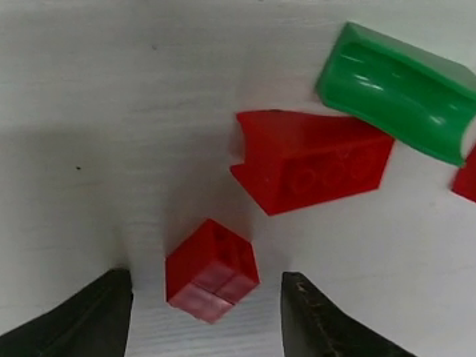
Question: If this photo were rotated 360 degrees, which side would the red sloped lego at column 312, row 161 be on, left or right?
1: right
2: left
Answer: 1

Question: If the red sloped lego at column 312, row 161 started tipping sideways toward the green curved lego at column 406, row 92, which side of the red sloped lego at column 312, row 161, left or right as the camera sees it, would need a brace?
1: left
2: right
Answer: 2

Question: In a Cartesian frame with y pointing up over the image, would subtracting the y of the small red cube lego at column 212, row 269 from the y of the green curved lego at column 406, row 92 give a negative or positive number?
1: positive
2: negative
Answer: 1

Question: If this photo were printed on thin paper and viewed through the back against a light, would the green curved lego at column 406, row 92 appear to the left or right of the small red cube lego at column 212, row 269?
1: left
2: right
Answer: 1

Question: If the items were numbered upward starting from the bottom of the picture, which of the red sloped lego at column 312, row 161 or the small red cube lego at column 212, row 269 gets the larger number?
1: the small red cube lego
2: the red sloped lego
Answer: 2

